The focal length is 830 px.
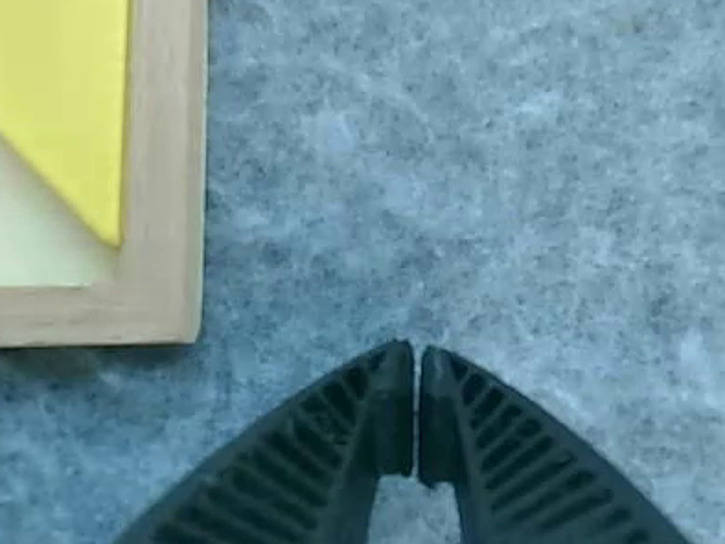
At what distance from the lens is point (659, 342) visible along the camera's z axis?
0.13 metres

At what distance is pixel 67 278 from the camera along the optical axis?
14.5 cm

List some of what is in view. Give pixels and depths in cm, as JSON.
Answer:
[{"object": "yellow triangle", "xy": [13, 6], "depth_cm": 14.1}]

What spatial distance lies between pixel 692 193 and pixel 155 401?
0.10 meters

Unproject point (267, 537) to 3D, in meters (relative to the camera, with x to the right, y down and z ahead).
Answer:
(-0.010, 0.028, 0.093)

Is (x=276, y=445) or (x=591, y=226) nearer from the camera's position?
(x=276, y=445)

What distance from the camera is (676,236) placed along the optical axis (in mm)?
134

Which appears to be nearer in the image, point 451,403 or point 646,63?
point 451,403

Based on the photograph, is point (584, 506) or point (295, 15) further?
point (295, 15)

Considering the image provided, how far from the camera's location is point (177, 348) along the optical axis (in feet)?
0.47

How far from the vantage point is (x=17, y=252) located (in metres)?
0.15

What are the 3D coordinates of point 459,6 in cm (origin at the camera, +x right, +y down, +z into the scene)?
(1.7, -4.7, 14.2)

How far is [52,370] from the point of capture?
0.15 metres

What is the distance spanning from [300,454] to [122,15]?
3.12 inches

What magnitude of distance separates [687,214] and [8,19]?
116 millimetres

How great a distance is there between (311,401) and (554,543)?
0.04 m

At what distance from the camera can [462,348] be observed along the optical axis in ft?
0.45

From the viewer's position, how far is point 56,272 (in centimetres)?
14.5
